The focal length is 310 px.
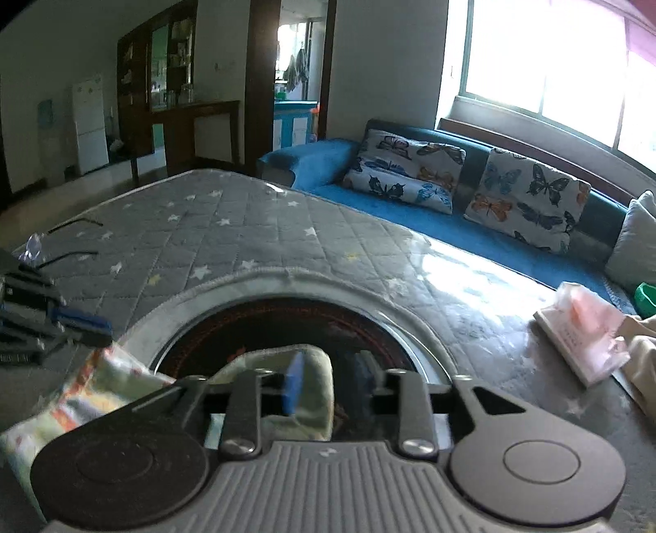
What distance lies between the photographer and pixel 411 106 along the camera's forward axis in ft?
5.372

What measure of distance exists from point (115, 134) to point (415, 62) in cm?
433.5

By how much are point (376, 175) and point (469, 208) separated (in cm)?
53.3

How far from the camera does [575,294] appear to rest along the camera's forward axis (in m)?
0.275

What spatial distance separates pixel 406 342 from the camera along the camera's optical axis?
0.927 feet

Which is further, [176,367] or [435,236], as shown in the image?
[435,236]

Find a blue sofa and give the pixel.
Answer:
[410, 222]

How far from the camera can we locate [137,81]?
3038 mm

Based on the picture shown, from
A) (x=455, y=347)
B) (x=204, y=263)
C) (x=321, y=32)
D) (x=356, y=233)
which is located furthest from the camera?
(x=321, y=32)

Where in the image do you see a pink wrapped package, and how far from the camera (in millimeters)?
(582, 340), 243 millimeters

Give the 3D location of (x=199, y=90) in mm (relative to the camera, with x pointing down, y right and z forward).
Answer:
(-1950, -1279, 2425)

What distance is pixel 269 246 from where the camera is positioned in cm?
40.8

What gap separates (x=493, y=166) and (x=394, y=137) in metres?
0.595

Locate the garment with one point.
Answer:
[315, 394]

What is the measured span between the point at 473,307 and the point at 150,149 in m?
4.605

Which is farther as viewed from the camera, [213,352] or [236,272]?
[236,272]

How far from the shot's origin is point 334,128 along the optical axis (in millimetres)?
1966

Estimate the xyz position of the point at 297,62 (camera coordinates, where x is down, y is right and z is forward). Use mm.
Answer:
(-2916, -380, 3226)

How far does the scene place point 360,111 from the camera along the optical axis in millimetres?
1813

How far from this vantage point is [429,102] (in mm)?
1575
